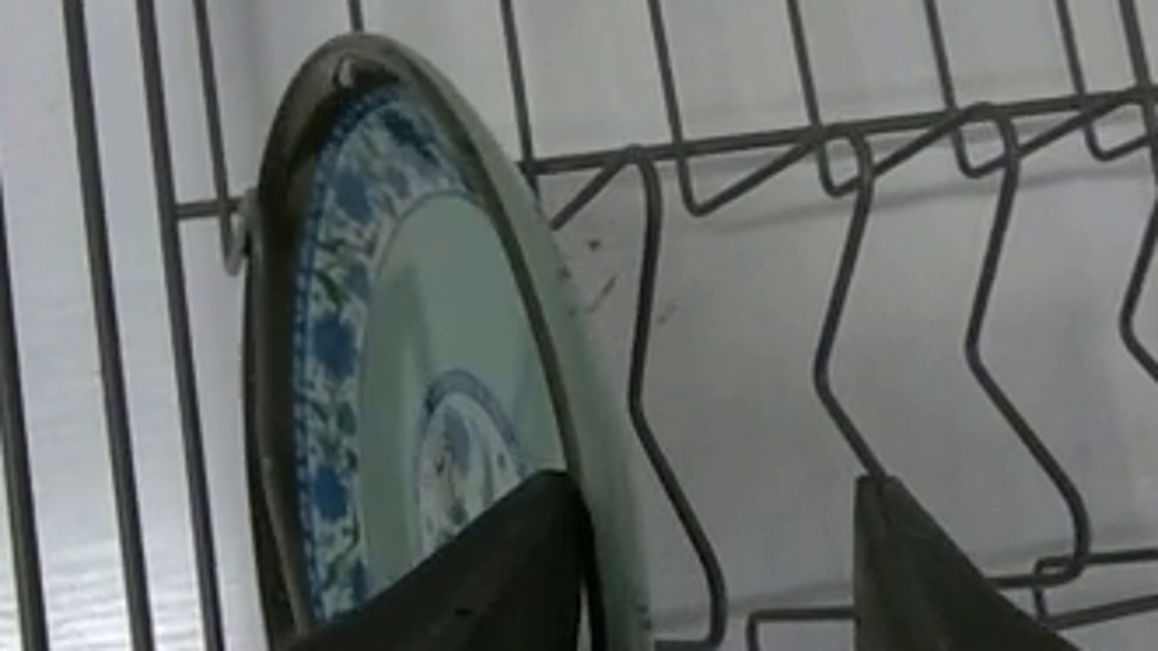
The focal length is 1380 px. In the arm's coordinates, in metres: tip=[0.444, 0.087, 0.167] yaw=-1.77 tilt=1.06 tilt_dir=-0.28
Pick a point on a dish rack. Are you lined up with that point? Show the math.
Dish rack: at (900, 89)
Spot straight below the gripper: (650, 550)
Offset right in the picture ≈ 0.056 m
Offset up in the picture ≈ 0.106 m
Picture right, in the arm's axes = (cos(yaw), sin(yaw)) = (cos(-1.77), sin(-1.77)) = (-0.198, -0.980)
Picture up, in the arm's axes = (-sin(yaw), cos(yaw)) = (0.980, -0.198)
Move = offset right · picture right + offset up · picture up = 0.056 · (-0.198, -0.980) + 0.106 · (0.980, -0.198) = (0.093, -0.076) m
Goal = tip + move = (0.444, 0.087) + (0.093, -0.076) = (0.537, 0.011) m
Length of the move = √(0.093² + (-0.076)²) = 0.120 m
Lined up (within 0.02 m)? 0.120 ≥ 0.02, so no
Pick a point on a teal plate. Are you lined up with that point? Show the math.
Teal plate: at (421, 351)
Spot straight below the gripper: (650, 550)
Offset right in the picture ≈ -0.037 m
Offset up in the picture ≈ 0.025 m
Picture right, in the arm's axes = (cos(yaw), sin(yaw)) = (cos(-1.77), sin(-1.77)) = (-0.198, -0.980)
Picture up, in the arm's axes = (-sin(yaw), cos(yaw)) = (0.980, -0.198)
Move = offset right · picture right + offset up · picture up = -0.037 · (-0.198, -0.980) + 0.025 · (0.980, -0.198) = (0.032, 0.031) m
Goal = tip + move = (0.444, 0.087) + (0.032, 0.031) = (0.476, 0.118) m
Length of the move = √(0.032² + 0.031²) = 0.045 m
Lined up (within 0.02 m)? 0.045 ≥ 0.02, so no
